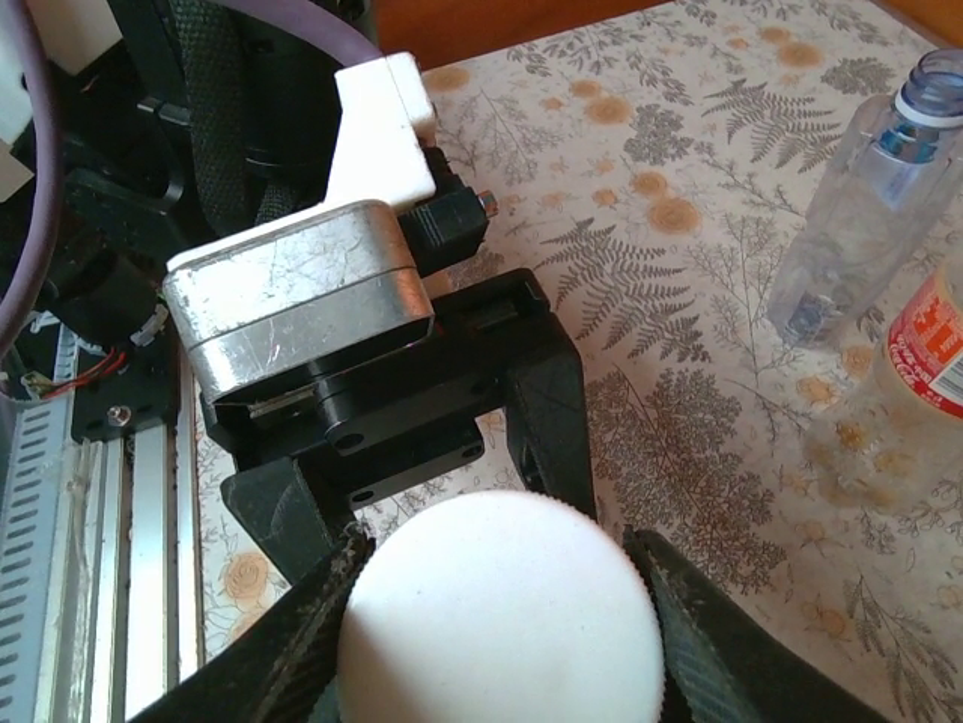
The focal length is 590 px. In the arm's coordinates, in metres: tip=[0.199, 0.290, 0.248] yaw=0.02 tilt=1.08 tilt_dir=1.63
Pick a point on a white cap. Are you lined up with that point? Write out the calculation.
White cap: at (500, 594)
Going straight down, the gripper lands at: (496, 563)
Offset right in the image ~ 0.002 m
Offset up in the image ~ -0.010 m
Image right, in the arm's axes = (cos(yaw), sin(yaw)) = (cos(0.02), sin(0.02)) = (1.000, 0.020)
Image up, in the arm's axes = (-sin(yaw), cos(yaw)) = (-0.020, 1.000)
Move = offset right * image right + offset up * image up = 0.002 * (1.000, 0.020) + (-0.010) * (-0.020, 1.000) = (0.002, -0.010) m
New position = tip + move = (0.199, 0.290) + (0.002, -0.010) = (0.201, 0.280) m
Length of the move = sqrt(0.002**2 + (-0.010)**2) = 0.010 m
Lined up (within 0.02 m)? 0.010 < 0.02, so yes
